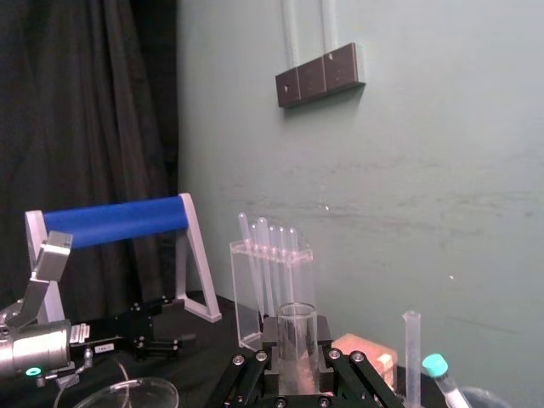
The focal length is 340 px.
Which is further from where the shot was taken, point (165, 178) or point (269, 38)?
point (165, 178)

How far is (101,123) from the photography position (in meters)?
1.043

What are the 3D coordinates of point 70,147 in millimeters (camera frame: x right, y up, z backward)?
(-677, 205, -1099)

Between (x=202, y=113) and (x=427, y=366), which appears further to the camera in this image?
(x=202, y=113)

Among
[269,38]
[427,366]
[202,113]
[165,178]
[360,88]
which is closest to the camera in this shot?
[427,366]

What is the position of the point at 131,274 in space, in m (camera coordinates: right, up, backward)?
(-0.467, -0.213, -1.081)

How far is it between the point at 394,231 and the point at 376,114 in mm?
270

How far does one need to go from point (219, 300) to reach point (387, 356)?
0.490 metres

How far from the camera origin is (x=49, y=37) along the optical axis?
1093 mm

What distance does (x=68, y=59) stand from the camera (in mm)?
1104

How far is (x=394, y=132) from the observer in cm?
72.9

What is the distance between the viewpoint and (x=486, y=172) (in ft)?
1.993

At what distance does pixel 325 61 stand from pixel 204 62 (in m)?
0.629

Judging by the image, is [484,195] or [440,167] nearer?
[484,195]

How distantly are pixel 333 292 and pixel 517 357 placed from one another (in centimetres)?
43.0

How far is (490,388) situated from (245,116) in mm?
963

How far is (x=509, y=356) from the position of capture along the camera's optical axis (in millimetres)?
622

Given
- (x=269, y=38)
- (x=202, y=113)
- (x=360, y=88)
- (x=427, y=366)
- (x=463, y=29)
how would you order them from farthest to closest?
(x=202, y=113), (x=269, y=38), (x=360, y=88), (x=463, y=29), (x=427, y=366)

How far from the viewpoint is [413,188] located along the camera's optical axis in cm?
71.6

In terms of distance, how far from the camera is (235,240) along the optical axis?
4.159 feet

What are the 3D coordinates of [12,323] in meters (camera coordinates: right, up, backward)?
(-0.289, -0.125, -0.364)

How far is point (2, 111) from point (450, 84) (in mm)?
1255

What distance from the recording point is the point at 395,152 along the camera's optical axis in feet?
2.410
